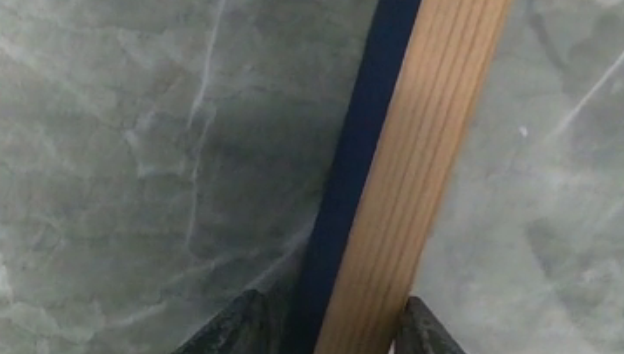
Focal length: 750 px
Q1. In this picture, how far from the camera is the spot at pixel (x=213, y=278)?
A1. 15.0 cm, roughly.

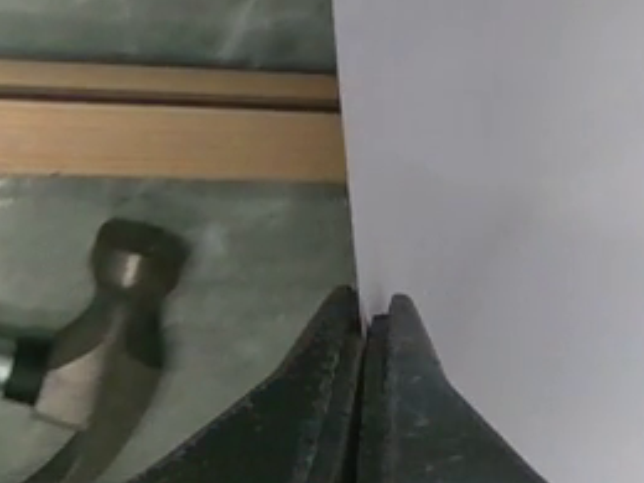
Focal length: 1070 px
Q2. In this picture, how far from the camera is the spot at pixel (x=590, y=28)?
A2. 22.3 cm, roughly.

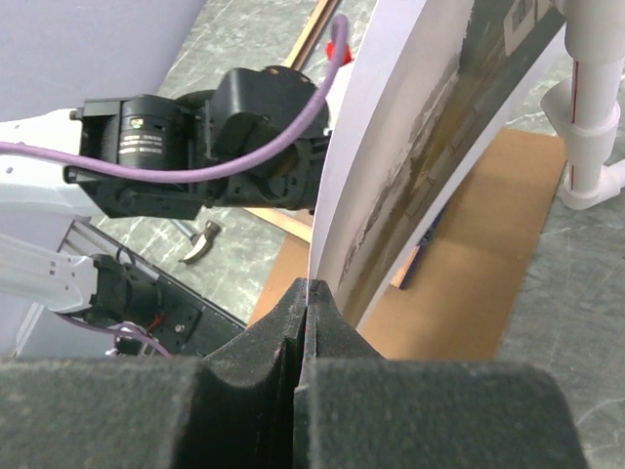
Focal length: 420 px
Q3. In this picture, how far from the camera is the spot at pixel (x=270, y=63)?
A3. 71.8 cm, roughly.

